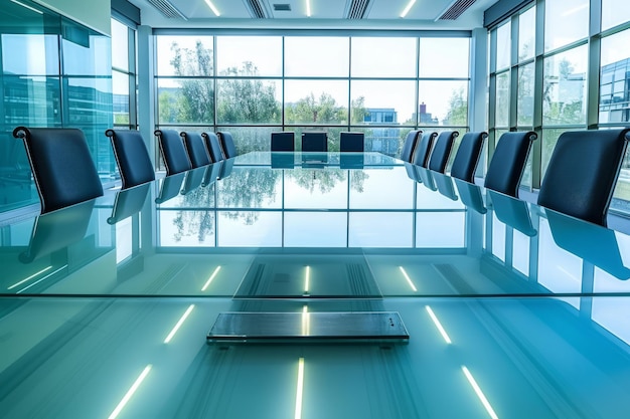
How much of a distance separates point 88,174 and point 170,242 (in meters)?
1.26

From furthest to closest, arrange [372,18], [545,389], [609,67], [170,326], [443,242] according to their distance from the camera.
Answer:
1. [372,18]
2. [609,67]
3. [443,242]
4. [170,326]
5. [545,389]

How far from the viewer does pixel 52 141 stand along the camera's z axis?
6.07 ft

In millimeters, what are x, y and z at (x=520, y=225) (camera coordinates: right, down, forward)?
(485, 38, 1260)

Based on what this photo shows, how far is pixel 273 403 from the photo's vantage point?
0.42 metres

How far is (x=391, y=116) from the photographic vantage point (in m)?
9.10

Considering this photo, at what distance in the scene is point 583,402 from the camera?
425 millimetres

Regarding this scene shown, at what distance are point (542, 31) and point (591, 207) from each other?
239 inches

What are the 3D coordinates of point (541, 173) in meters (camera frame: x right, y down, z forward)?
(2.99, -0.48, 7.03)

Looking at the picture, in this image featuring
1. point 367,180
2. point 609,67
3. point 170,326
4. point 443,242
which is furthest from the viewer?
point 609,67

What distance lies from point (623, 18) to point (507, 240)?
16.9 feet

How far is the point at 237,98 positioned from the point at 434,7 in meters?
3.47

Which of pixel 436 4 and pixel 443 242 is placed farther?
pixel 436 4

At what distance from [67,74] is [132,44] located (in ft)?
9.63

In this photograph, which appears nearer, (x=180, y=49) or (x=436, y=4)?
(x=436, y=4)

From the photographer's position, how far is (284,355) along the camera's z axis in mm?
516

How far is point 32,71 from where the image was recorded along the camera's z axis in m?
5.15

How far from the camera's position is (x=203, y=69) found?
8891mm

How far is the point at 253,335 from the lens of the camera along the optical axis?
0.54 metres

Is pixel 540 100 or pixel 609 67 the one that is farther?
pixel 540 100

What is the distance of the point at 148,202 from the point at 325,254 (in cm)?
94

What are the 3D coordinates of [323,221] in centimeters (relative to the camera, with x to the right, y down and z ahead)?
(2, 3, 121)

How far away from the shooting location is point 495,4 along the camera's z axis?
26.3 feet
